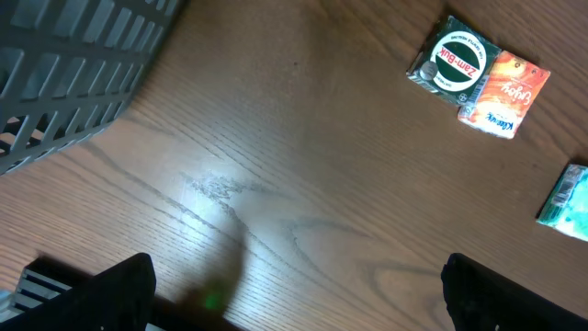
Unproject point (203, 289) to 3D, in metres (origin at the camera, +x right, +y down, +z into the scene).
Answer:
(-0.113, 0.150, 0.362)

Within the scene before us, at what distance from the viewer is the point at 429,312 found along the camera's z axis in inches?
14.93

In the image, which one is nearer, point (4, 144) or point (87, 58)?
point (4, 144)

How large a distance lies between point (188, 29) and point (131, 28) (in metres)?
0.100

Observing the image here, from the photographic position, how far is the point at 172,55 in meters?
0.300

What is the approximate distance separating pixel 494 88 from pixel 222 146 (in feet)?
0.925

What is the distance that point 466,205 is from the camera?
0.348 m

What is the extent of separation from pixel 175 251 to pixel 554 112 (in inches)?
17.97

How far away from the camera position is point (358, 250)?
14.04 inches

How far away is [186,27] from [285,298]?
0.325 m

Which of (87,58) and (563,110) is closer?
(87,58)

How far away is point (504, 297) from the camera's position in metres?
0.067

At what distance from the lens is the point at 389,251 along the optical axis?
358mm

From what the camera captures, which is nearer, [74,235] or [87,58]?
[87,58]

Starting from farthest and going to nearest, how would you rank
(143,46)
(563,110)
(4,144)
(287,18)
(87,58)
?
(563,110) → (287,18) → (143,46) → (87,58) → (4,144)

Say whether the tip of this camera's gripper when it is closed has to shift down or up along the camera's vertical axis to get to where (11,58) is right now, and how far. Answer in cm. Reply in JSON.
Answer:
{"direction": "up", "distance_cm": 8.0}

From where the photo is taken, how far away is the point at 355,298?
371 millimetres

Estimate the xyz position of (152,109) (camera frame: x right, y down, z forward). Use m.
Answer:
(-0.151, -0.059, 0.312)

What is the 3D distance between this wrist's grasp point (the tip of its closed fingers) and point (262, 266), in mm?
279

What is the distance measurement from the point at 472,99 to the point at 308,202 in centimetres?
20.1

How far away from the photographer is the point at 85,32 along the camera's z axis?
16.2 cm

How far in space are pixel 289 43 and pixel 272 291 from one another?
28.5 cm

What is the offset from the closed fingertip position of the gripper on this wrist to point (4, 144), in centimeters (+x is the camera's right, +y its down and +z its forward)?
(-15.5, -4.5, 6.3)

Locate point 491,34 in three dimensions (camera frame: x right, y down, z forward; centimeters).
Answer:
(20.2, -13.7, 30.6)

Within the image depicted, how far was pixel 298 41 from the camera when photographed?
0.301 metres

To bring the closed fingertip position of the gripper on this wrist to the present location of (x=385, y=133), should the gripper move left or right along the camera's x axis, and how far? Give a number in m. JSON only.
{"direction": "right", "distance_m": 0.098}

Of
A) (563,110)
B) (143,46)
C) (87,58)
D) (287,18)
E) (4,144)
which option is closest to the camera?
(4,144)
